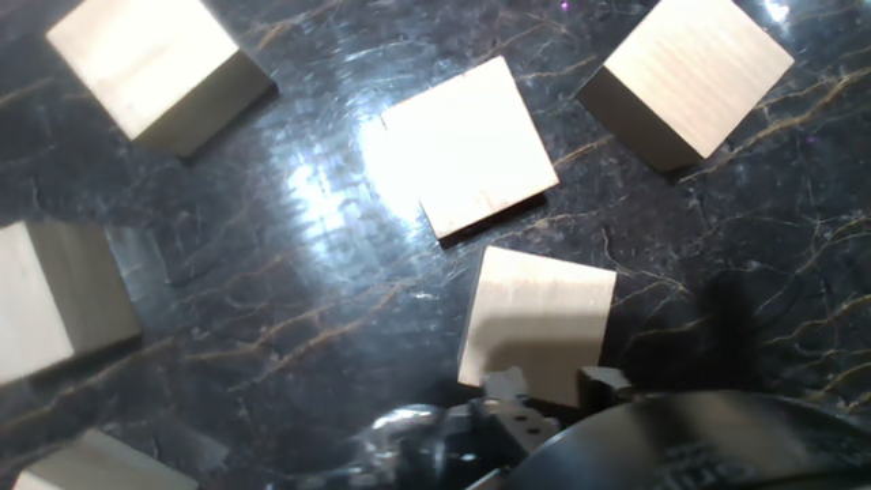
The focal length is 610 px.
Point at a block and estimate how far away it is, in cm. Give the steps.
Pixel: (682, 82)
Edges: (633, 32), (736, 124)
Span in pixels = √((736 − 633)² + (124 − 32)²) = 138 px
Actual span ≈ 6.0 cm
Depth = focal length × actual span / span in pixels = 610 × 6.0 / 138 = 26.5 cm
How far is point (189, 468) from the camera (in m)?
0.32
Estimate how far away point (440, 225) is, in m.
0.27
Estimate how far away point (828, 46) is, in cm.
32.4
